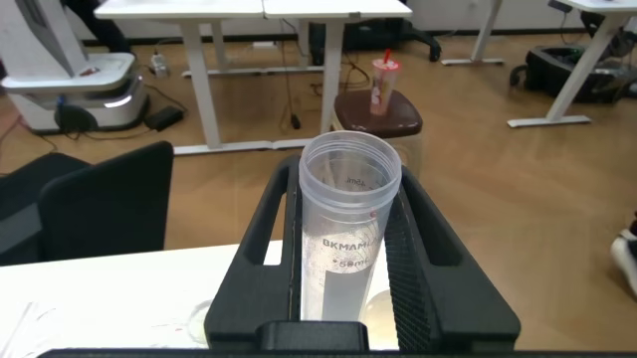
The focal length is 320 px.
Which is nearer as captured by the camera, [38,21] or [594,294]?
[594,294]

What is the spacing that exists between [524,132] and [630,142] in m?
0.611

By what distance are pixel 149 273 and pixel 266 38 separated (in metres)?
2.935

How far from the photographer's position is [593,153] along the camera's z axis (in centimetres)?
181.2

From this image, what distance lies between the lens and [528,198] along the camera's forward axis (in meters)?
1.537

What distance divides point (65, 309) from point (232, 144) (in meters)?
1.396

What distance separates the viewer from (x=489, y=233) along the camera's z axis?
136.9 centimetres

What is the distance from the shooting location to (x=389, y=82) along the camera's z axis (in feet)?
3.421

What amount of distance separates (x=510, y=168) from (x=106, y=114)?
2.176m

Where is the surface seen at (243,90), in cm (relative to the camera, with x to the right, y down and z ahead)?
(-49.5, -62.3, 219.9)

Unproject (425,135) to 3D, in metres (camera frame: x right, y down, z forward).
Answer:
(0.638, -0.272, 1.883)

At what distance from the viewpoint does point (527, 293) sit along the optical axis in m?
1.170

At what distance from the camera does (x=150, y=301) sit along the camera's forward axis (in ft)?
1.183

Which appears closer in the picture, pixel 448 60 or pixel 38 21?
pixel 38 21

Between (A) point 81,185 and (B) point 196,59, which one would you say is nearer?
(A) point 81,185

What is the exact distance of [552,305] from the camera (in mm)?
1142

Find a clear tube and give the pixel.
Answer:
(347,229)

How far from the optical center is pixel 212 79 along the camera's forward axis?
230.6 cm
